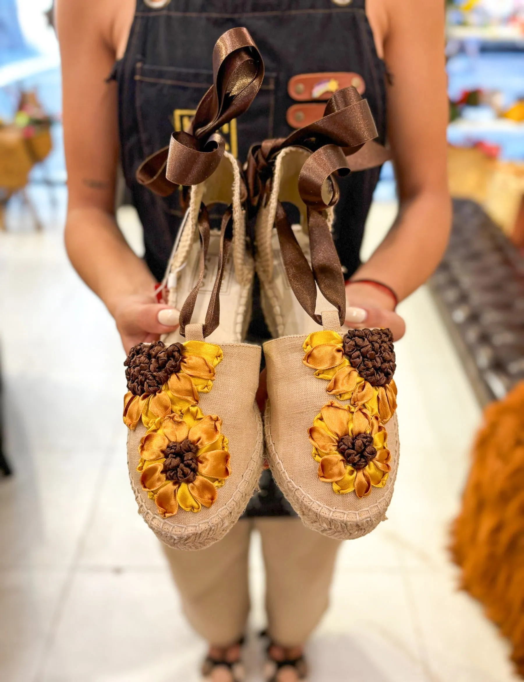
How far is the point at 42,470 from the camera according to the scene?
4.20 feet

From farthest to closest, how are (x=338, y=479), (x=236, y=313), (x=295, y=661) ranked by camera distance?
1. (x=295, y=661)
2. (x=236, y=313)
3. (x=338, y=479)

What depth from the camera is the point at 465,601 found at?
103 cm

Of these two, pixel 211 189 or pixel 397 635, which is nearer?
pixel 211 189

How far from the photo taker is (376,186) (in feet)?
1.81

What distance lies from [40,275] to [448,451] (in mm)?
1627

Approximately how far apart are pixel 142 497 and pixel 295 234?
253 mm

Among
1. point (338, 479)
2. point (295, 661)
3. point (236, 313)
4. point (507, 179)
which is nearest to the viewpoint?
point (338, 479)

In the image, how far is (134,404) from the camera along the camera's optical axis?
0.37m

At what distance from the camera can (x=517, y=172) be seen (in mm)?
2020

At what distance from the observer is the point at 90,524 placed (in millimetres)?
1152

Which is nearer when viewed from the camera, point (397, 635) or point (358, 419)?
point (358, 419)

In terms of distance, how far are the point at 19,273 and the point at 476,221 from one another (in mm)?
1782

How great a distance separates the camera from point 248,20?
0.47 meters

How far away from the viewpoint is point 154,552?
3.63 ft

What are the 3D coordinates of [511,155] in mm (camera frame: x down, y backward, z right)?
(-886, -2496, 1192)

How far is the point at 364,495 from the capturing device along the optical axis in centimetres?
36

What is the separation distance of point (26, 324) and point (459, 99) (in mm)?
1987

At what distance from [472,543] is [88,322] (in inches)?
53.0

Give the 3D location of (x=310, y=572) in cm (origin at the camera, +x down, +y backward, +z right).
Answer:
(32, -73, 7)

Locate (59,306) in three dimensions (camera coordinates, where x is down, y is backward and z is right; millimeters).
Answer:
(-124, -1882, -728)

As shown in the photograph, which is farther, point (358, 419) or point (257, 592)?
point (257, 592)

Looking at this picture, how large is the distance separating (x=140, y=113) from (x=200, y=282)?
0.71ft
